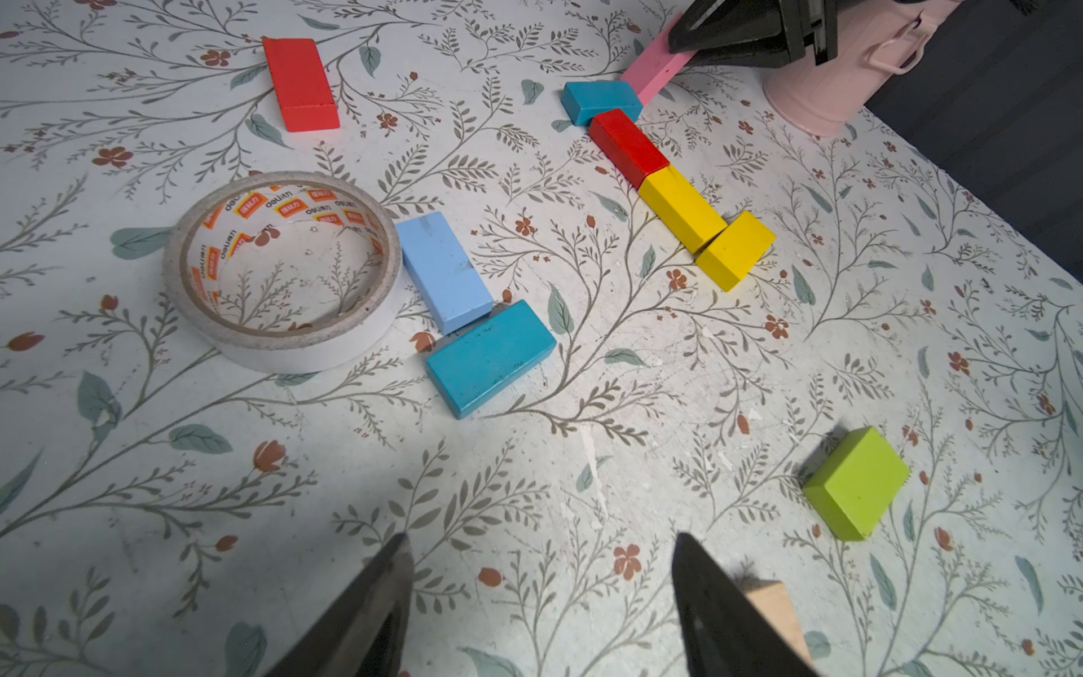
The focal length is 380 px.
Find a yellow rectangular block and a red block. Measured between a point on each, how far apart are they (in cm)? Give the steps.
Yellow rectangular block: pixel (739, 247), depth ~ 26.0 cm
Red block: pixel (306, 102), depth ~ 22.0 cm
Offset in the image plane ~ 28.1 cm
Depth offset = 26.0 - 22.0 = 4.0 cm
Distance = sqrt(offset in the image plane**2 + depth offset**2) = sqrt(28.1**2 + 4.0**2) = 28.4 cm
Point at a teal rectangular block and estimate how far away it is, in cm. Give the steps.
Location: (475, 368)
Edges: (440, 391), (541, 321)
Apparent span = sqrt((541 - 440)**2 + (391 - 321)**2) = 123 px
True span ~ 6.0 cm
Distance = focal length * true span / apparent span = 380 * 6.0 / 123 = 18.5 cm
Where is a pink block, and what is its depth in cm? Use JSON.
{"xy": [656, 66], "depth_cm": 29.5}
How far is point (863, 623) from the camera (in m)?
0.188
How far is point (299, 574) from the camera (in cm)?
14.2
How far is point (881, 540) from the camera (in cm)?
21.0
